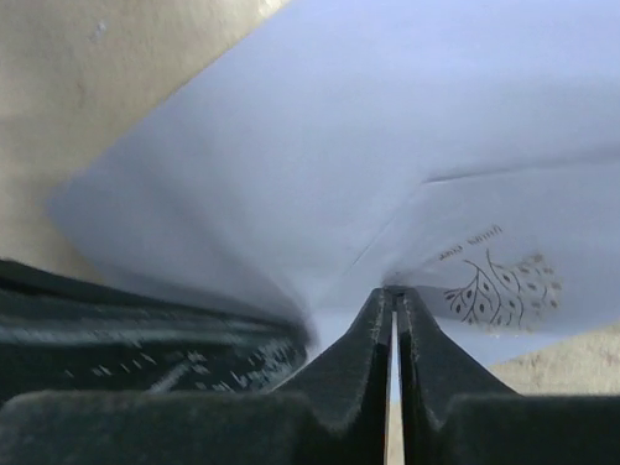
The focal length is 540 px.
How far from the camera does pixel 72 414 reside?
0.122 feet

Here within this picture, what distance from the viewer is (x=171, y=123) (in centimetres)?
15.0

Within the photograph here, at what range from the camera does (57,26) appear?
14.9cm

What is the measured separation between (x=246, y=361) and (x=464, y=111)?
0.289ft

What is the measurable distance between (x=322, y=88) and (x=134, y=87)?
5.2 cm

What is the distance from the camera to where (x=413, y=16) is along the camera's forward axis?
0.386ft

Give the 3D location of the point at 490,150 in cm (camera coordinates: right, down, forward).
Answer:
(4.3, -2.0, 12.4)

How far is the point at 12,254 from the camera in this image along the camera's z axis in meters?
0.19

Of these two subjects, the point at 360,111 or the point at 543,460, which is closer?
the point at 543,460

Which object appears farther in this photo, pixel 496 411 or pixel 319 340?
pixel 319 340

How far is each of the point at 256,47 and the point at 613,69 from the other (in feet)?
0.27

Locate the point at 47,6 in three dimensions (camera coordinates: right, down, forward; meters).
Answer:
(-0.065, -0.057, 0.148)

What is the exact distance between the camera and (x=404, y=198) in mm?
137

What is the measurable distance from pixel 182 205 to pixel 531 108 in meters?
0.10

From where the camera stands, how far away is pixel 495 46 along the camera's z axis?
114mm

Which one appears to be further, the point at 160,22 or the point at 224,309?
the point at 224,309

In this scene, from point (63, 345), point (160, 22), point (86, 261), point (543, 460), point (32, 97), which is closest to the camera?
point (543, 460)

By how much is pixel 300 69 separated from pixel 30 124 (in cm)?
8.4

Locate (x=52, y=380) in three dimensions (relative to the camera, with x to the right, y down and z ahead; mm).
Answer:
(-52, 31, 120)

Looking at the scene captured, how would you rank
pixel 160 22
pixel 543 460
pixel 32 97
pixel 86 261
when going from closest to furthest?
1. pixel 543 460
2. pixel 160 22
3. pixel 32 97
4. pixel 86 261

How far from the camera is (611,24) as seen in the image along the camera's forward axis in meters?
0.10

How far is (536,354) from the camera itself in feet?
0.48
